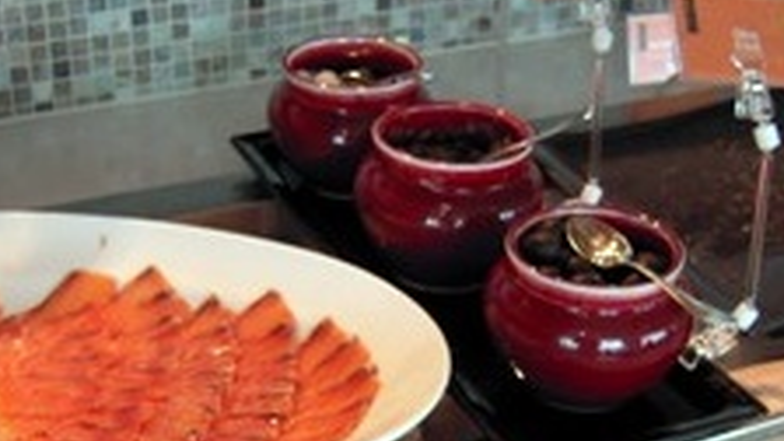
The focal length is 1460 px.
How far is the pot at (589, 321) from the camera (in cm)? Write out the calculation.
Edges: (484, 319), (694, 319)
Real size ≈ 15.2 cm
Size in pixels = 694 − 484 = 210 px
Distance = focal length × real size ÷ size in pixels = 1460 × 15.2 ÷ 210 = 105.7 cm
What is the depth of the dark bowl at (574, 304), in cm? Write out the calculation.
Edges: (483, 313), (692, 314)
Real size ≈ 15.1 cm
Size in pixels = √((692 − 483)² + (314 − 313)²) = 209 px
Distance = focal length × real size ÷ size in pixels = 1460 × 15.1 ÷ 209 = 105.5 cm
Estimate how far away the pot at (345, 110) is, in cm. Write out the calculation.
Edges: (346, 37), (346, 196)
Real size ≈ 14.3 cm
Size in pixels = 196 − 37 = 159 px
Distance = focal length × real size ÷ size in pixels = 1460 × 14.3 ÷ 159 = 131.3 cm
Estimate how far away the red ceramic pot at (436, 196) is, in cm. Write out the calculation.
Edges: (352, 196), (544, 196)
Real size ≈ 15.5 cm
Size in pixels = 544 − 352 = 192 px
Distance = focal length × real size ÷ size in pixels = 1460 × 15.5 ÷ 192 = 117.9 cm
